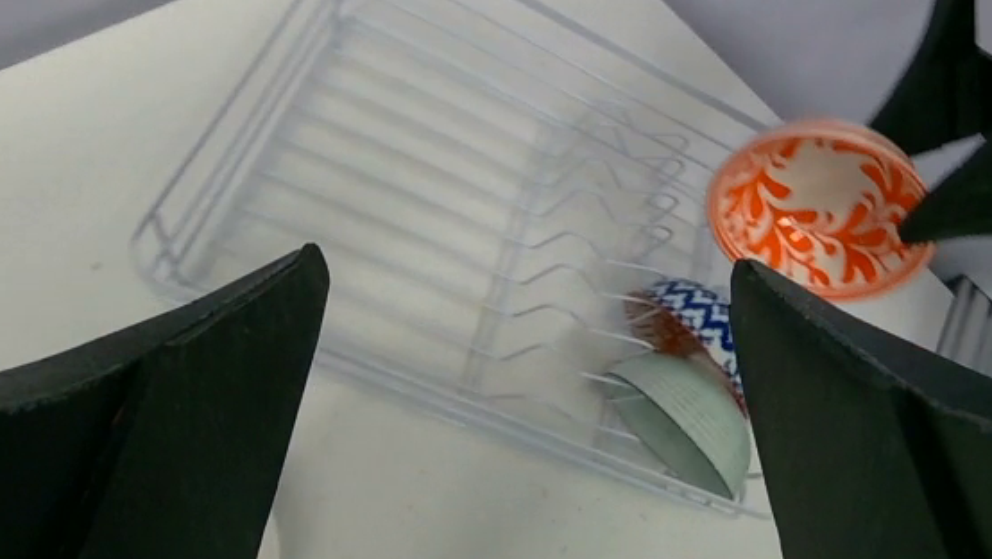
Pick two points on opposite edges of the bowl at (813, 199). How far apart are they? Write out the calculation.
True size ~ 10.6 cm
Edge pixels: (727, 163), (933, 249)
Size in the image = sqrt((933 - 727)**2 + (249 - 163)**2) = 223 px
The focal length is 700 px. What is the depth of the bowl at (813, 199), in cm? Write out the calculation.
Depth = focal length * true size / size in the image = 700 * 10.6 / 223 = 33.3 cm
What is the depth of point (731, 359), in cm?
43.6
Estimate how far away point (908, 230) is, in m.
0.33
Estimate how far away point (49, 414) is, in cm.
6.9
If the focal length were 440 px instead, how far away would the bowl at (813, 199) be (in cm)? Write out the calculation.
Depth = focal length * true size / size in the image = 440 * 10.6 / 223 = 20.9 cm
